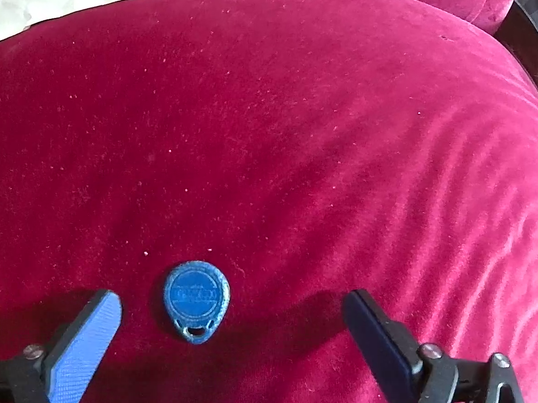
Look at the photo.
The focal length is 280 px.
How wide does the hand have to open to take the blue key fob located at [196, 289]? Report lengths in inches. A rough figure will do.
1 in.
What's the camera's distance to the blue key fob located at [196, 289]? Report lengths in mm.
108 mm.
